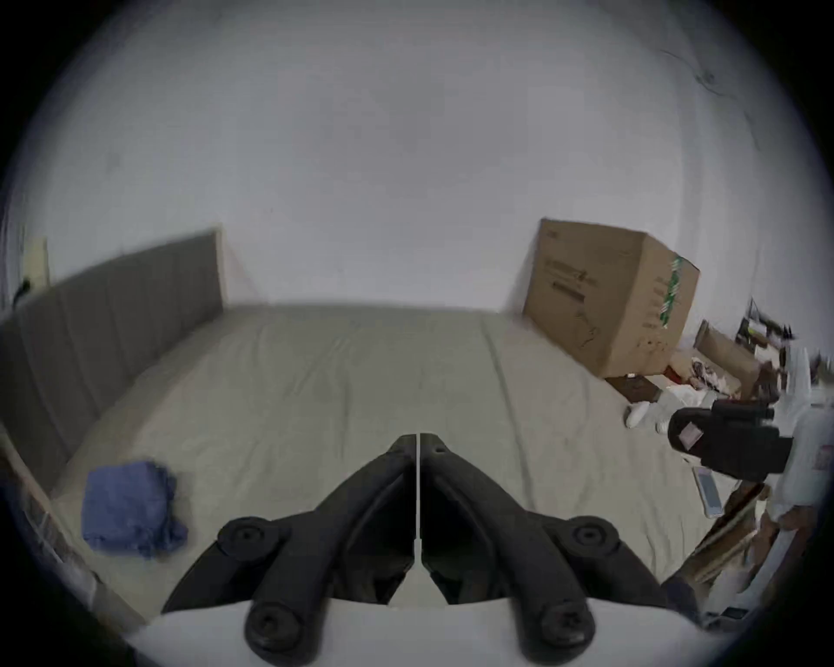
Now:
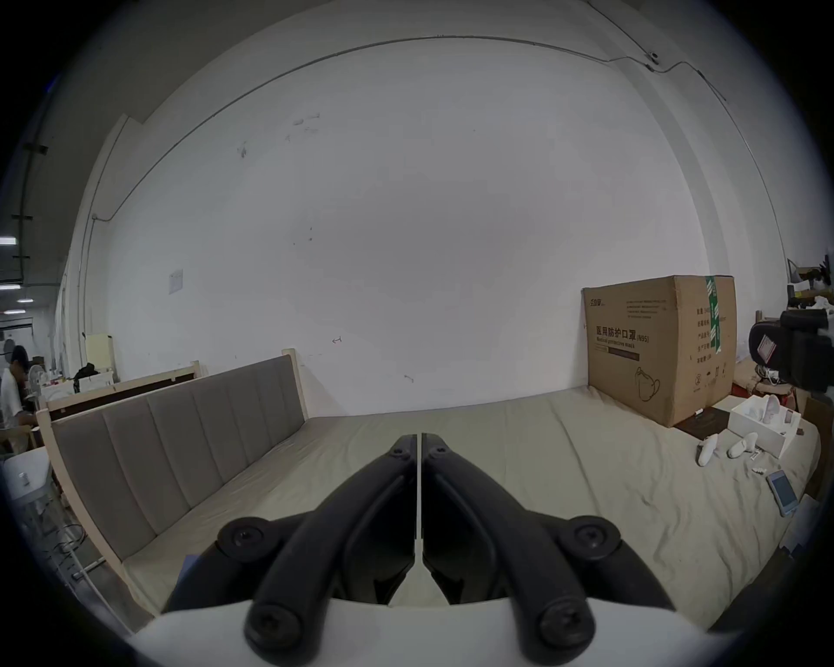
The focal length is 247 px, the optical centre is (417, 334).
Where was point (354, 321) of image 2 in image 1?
[287, 202]
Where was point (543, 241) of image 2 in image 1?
[513, 159]
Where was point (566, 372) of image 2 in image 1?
[503, 294]
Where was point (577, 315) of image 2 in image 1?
[529, 242]
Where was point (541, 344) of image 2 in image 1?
[484, 259]
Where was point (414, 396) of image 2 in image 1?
[341, 290]
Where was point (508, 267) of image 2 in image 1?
[468, 173]
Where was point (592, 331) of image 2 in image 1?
[541, 261]
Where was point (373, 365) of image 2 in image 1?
[301, 252]
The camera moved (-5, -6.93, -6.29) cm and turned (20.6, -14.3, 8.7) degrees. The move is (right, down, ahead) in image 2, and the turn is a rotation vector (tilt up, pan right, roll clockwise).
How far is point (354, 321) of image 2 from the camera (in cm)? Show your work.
Match in image 1: (287, 202)
Lens distortion: too large to triangulate
Depth ≈ 116.4 cm
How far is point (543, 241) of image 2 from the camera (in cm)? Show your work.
Match in image 1: (513, 159)
Lens distortion: too large to triangulate
Depth ≈ 105.5 cm
